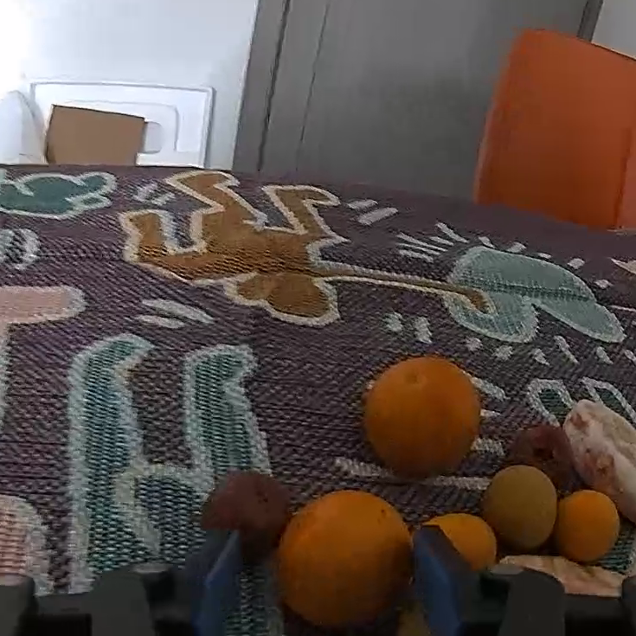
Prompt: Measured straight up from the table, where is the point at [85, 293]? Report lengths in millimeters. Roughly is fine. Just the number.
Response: 0

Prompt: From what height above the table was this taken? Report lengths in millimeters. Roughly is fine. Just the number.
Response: 149

